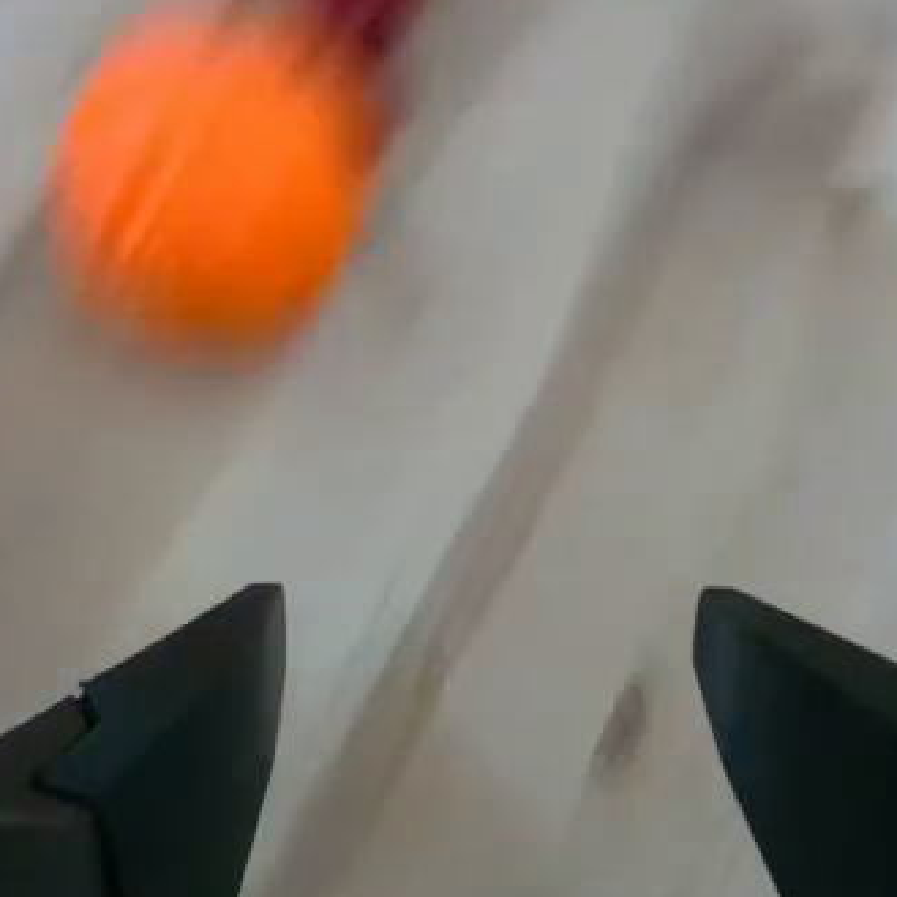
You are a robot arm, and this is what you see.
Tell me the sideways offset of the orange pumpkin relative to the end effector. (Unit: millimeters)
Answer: left by 42
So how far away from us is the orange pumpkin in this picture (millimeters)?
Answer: 135
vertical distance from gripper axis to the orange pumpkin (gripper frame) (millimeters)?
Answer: up by 48
